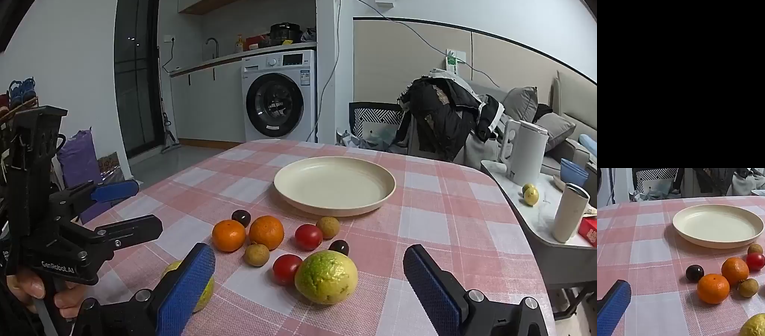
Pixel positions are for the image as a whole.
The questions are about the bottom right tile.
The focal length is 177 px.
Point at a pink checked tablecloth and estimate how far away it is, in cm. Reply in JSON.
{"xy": [651, 326], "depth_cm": 20.8}
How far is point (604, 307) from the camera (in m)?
0.072
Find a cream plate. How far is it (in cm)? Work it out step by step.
Pixel: (718, 225)
Edges: (672, 224), (763, 229)
Size in pixels = sqrt((763 - 672)^2 + (229 - 224)^2) = 91 px
True size ≈ 23.4 cm
Depth = focal length * true size / size in pixels = 177 * 23.4 / 91 = 45.5 cm
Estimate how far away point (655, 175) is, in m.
2.153
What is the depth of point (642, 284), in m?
0.284
